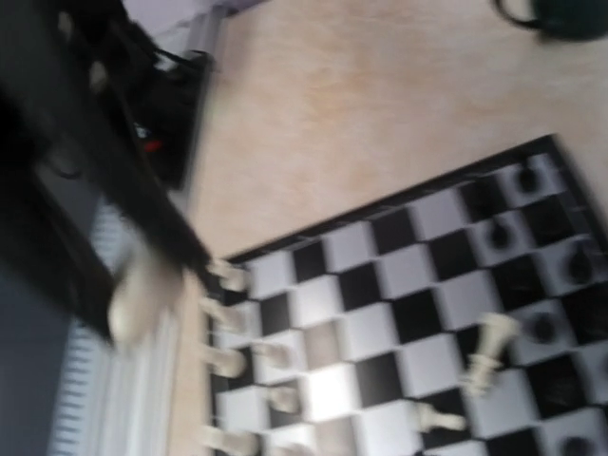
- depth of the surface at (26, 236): 3.3 in
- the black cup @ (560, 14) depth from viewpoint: 13.0 in
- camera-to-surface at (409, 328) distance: 11.2 in
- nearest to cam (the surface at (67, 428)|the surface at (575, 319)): The surface at (575, 319)
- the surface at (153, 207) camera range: 3.5 in
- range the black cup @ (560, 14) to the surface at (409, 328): 10.5 in
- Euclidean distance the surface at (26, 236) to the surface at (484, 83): 14.5 in
